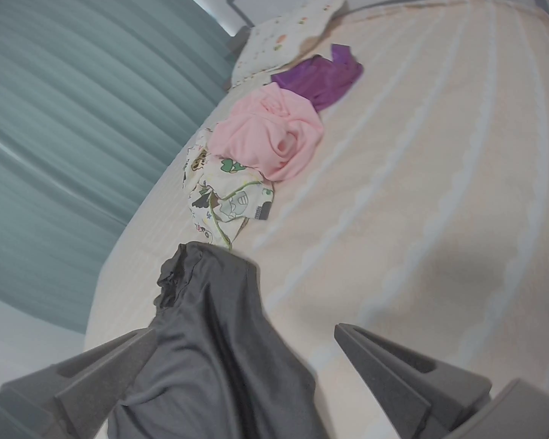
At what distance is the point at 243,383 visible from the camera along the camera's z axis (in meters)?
0.151

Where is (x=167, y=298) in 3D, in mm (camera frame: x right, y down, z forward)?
(-184, 139, 294)

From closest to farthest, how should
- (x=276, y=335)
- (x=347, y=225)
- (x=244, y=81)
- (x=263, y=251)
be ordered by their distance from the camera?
(x=276, y=335) → (x=347, y=225) → (x=263, y=251) → (x=244, y=81)

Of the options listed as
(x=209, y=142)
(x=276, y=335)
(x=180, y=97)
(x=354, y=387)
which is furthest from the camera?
(x=180, y=97)

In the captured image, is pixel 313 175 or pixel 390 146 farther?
pixel 313 175

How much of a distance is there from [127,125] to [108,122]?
0.467 feet

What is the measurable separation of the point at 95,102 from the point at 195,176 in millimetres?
1359

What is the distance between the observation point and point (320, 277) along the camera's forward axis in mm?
185

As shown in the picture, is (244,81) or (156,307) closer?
(156,307)

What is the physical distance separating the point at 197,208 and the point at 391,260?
281 millimetres

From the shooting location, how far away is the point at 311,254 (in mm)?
204

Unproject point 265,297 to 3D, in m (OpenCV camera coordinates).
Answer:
(-0.009, 0.085, 0.207)

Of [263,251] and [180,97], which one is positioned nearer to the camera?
[263,251]

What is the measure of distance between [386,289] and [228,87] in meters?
1.658

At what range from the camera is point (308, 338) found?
0.517 ft

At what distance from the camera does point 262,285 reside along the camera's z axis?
21.8 cm

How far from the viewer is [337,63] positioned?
313 mm

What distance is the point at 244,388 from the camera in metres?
0.147

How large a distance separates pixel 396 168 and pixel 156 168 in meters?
1.560

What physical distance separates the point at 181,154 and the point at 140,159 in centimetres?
57.2

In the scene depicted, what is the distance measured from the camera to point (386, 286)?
0.147 m

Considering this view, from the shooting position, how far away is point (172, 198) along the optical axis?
0.622 m

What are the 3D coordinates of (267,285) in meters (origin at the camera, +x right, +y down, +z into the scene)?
(-0.007, 0.074, 0.215)
